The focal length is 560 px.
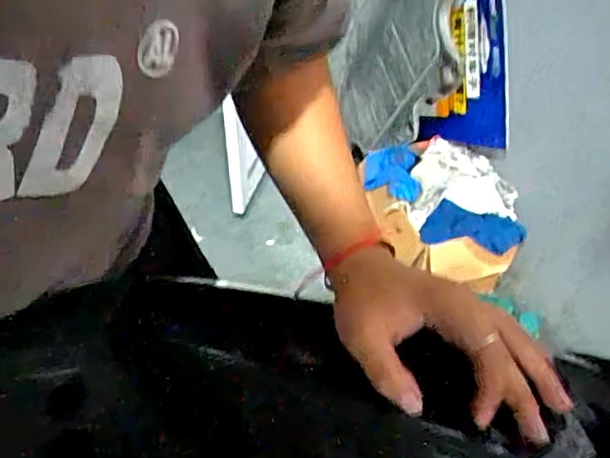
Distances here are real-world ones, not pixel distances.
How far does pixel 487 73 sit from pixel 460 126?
0.484 ft

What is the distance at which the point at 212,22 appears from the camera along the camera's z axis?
1.009 ft

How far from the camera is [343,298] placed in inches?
15.87

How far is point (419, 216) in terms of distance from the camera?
1323 millimetres

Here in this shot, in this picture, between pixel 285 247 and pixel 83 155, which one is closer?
pixel 83 155

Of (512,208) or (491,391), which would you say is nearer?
(491,391)

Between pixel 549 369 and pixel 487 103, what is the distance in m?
0.975

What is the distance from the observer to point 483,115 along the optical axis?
1251 mm

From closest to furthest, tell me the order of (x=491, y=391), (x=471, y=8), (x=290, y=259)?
(x=491, y=391), (x=471, y=8), (x=290, y=259)

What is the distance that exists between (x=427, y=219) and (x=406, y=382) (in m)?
1.034

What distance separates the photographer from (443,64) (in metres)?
1.243

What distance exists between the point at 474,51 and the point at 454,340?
1.015 m

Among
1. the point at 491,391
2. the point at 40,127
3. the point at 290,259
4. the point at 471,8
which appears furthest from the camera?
the point at 290,259

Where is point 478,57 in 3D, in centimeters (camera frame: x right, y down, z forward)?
(38.1, -37.6, 122.3)

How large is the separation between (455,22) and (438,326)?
1.051m

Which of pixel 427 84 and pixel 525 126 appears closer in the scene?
pixel 525 126

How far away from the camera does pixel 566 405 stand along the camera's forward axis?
359mm

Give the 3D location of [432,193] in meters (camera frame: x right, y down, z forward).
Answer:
(0.298, -0.084, 1.296)

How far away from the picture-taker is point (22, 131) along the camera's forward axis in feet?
0.847

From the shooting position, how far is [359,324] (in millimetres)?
385

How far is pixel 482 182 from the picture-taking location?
127.2cm

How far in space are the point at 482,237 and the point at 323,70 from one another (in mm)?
936

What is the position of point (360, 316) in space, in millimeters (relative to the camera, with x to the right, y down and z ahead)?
(38, 61, 387)
